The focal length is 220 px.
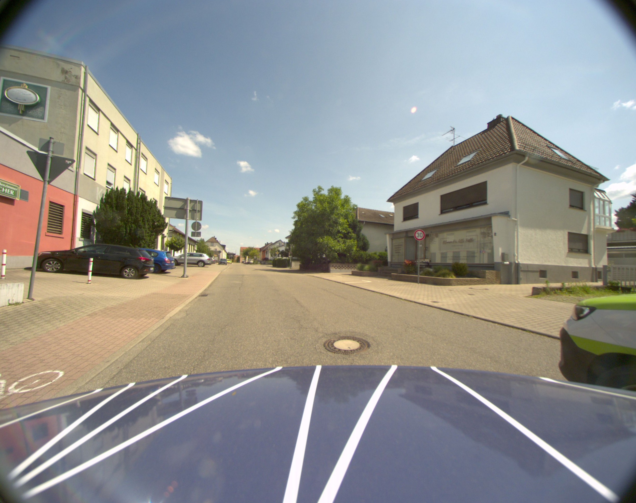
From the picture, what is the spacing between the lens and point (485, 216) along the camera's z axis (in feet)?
46.0

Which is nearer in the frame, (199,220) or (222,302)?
(222,302)

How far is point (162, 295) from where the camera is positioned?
847 centimetres

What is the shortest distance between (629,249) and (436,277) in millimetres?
27375

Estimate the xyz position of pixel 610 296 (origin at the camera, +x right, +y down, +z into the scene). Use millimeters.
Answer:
(11805, 1707, 9065)

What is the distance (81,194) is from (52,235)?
3.04 metres

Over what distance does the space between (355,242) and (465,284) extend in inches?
612

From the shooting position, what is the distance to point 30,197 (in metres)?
9.74

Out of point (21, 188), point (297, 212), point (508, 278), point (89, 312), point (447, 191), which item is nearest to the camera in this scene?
point (89, 312)

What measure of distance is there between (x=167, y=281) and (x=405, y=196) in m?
19.2

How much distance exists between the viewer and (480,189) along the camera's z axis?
14.6 meters

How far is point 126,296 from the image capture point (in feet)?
25.0

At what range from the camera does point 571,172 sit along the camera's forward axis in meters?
14.2

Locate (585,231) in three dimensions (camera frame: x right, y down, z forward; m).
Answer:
(18.50, -1.55, 15.49)

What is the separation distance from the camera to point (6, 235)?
8.74m

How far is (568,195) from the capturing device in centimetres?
1474

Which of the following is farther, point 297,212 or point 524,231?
point 297,212

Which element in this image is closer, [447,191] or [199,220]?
[199,220]

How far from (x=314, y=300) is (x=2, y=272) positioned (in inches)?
460

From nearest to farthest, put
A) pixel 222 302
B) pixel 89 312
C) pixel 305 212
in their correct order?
pixel 89 312 → pixel 222 302 → pixel 305 212

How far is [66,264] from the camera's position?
9367mm

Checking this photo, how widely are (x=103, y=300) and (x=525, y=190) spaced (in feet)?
66.9

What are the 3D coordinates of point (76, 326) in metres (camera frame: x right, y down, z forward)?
(-5.06, 1.50, 4.65)
